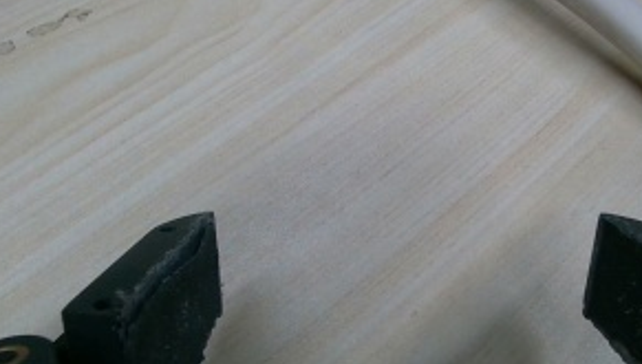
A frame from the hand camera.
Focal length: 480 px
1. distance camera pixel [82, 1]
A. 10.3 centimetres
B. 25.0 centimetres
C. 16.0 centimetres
C. 16.0 centimetres
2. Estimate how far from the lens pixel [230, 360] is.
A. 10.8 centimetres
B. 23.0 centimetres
A. 10.8 centimetres
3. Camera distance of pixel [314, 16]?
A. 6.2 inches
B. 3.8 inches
A. 6.2 inches
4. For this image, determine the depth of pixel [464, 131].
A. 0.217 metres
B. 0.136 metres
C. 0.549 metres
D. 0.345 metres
B. 0.136 metres
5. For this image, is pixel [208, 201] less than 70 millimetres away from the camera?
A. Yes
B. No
B. No
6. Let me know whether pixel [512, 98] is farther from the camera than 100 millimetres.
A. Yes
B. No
A. Yes
